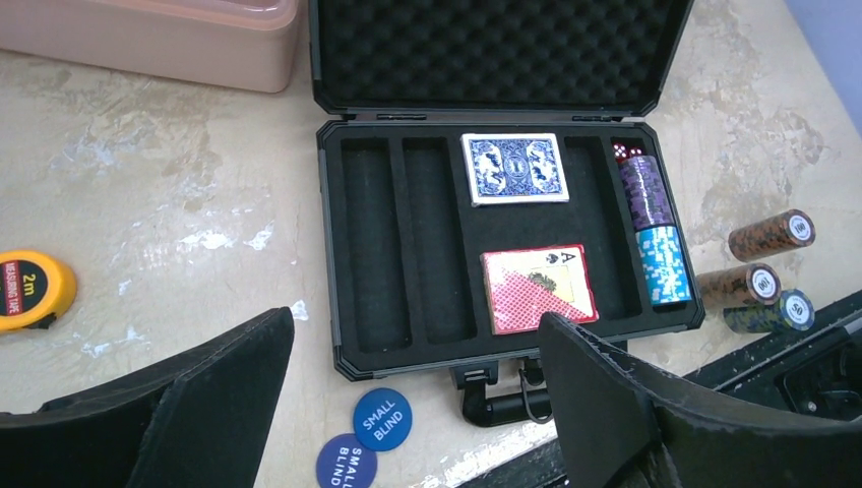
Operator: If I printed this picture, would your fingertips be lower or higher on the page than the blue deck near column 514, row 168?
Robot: In the picture, the fingertips appear lower than the blue deck near column 514, row 168.
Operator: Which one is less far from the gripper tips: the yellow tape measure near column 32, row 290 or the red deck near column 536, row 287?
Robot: The red deck is nearer.
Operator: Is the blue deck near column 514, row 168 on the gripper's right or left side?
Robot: Easy: right.
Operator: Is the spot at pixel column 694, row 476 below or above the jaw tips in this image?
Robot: The spot at pixel column 694, row 476 appears below the jaw tips in the image.
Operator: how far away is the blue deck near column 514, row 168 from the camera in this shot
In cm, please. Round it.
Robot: Estimated at 38 centimeters.
